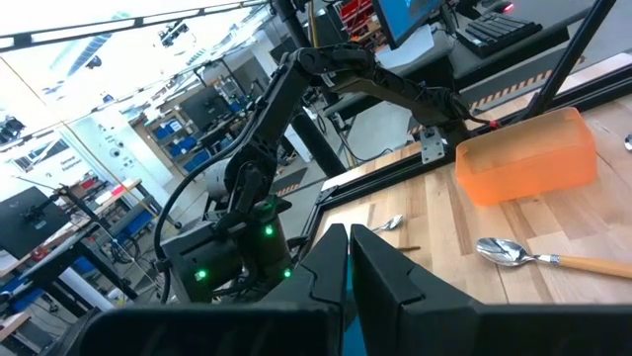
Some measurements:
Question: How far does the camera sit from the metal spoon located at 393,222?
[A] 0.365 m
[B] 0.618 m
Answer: B

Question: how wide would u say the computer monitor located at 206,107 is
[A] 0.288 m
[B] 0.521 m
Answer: B

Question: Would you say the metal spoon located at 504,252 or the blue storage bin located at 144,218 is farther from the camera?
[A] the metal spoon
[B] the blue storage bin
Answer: B

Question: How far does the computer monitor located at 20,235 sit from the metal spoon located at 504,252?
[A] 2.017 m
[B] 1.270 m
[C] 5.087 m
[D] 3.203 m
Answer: D

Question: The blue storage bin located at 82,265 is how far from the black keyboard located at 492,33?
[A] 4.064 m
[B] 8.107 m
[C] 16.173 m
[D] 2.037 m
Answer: A

